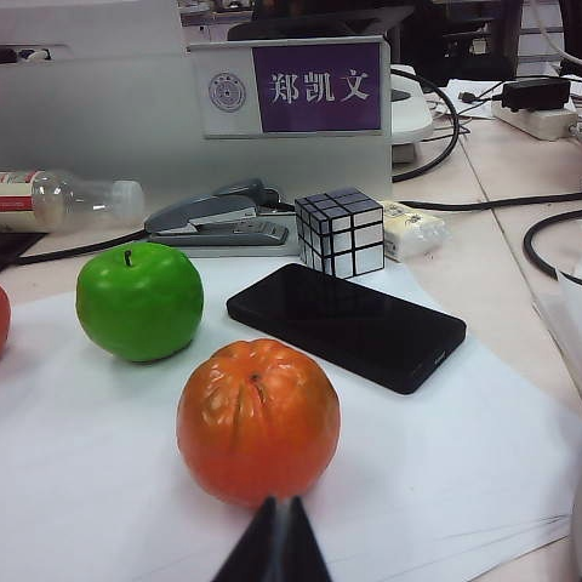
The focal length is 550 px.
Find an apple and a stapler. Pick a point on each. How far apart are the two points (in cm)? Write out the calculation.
Apple: pixel (138, 291), depth ≈ 34.2 cm
Stapler: pixel (241, 221), depth ≈ 53.6 cm
Gap across the image ≈ 7.4 cm
Depth gap = 53.6 - 34.2 = 19.4 cm
Distance = √(gap across the image² + depth gap²) = √(7.4² + 19.4²) = 20.8 cm
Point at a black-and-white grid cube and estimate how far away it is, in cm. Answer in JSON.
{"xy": [338, 221], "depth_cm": 43.7}
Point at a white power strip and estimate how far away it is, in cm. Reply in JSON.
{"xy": [548, 126], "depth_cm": 75.9}
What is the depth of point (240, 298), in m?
0.422
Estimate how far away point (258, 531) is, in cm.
8.7
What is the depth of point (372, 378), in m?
0.345
